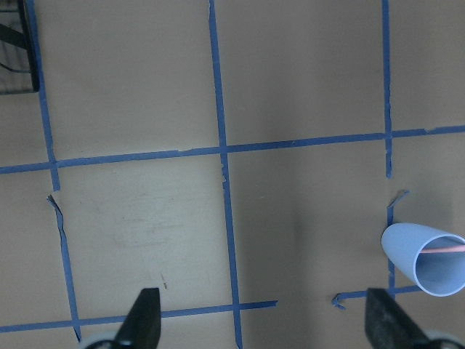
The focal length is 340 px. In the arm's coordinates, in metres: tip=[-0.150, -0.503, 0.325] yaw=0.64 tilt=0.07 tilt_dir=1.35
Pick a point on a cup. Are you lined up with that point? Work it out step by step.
Cup: at (425, 260)
Going straight down, the gripper lands at: (233, 199)
Offset right in the picture ≈ 0.269 m
Offset up in the picture ≈ -0.089 m
Picture right, in the arm's axes = (cos(yaw), sin(yaw)) = (cos(0.64), sin(0.64)) = (0.802, 0.597)
Picture up, in the arm's axes = (-sin(yaw), cos(yaw)) = (-0.597, 0.802)
Move = offset right × picture right + offset up × picture up = 0.269 × (0.802, 0.597) + (-0.089) × (-0.597, 0.802) = (0.269, 0.089) m
Target = tip + move = (-0.150, -0.503) + (0.269, 0.089) = (0.119, -0.414) m
Length of the move = √(0.269² + 0.089²) = 0.283 m
Lined up (within 0.02 m)? 0.283 ≥ 0.02, so no
